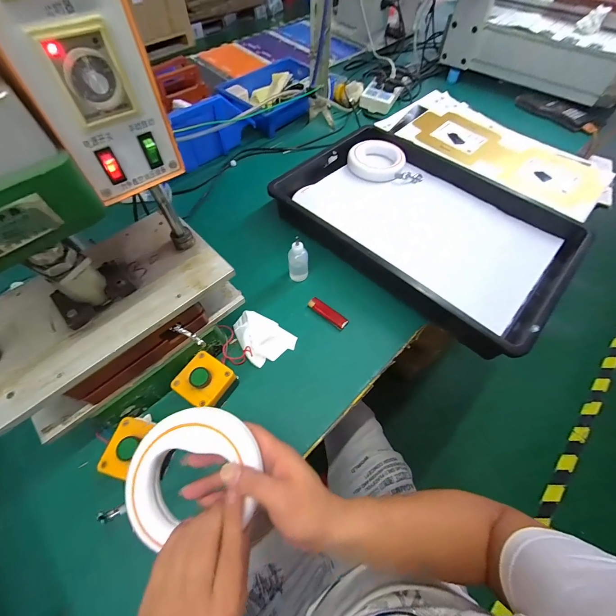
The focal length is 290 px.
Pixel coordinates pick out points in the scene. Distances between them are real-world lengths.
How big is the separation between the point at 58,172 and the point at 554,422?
1.662 m

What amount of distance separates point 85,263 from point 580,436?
167.3cm

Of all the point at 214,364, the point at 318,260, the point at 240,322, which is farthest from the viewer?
the point at 318,260

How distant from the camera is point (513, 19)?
2.913 feet

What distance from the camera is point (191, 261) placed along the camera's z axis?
15.81 inches

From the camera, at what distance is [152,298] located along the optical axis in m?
0.378

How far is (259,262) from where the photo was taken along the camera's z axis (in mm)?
681

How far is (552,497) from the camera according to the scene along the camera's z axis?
1.043 m

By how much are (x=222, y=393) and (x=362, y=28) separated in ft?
4.514

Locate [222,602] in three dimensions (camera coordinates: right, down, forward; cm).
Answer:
(-6.8, 23.3, 23.1)

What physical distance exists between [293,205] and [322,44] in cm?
42.5

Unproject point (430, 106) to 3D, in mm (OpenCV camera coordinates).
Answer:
(385, -633, 915)

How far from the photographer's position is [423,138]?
0.822 metres

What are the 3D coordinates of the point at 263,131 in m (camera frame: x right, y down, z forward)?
(-0.123, -0.490, 0.808)

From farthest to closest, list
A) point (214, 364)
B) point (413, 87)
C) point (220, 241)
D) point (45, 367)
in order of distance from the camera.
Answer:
point (413, 87) > point (220, 241) > point (214, 364) > point (45, 367)

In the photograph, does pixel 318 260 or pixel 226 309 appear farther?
pixel 318 260

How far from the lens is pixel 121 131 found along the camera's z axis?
235 millimetres

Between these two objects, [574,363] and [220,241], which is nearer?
[220,241]

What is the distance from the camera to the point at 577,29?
0.787 meters

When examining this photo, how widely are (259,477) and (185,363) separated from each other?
0.779 feet

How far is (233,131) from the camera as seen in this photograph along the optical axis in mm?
755

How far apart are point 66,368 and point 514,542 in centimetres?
50.6

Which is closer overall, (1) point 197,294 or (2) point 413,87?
(1) point 197,294
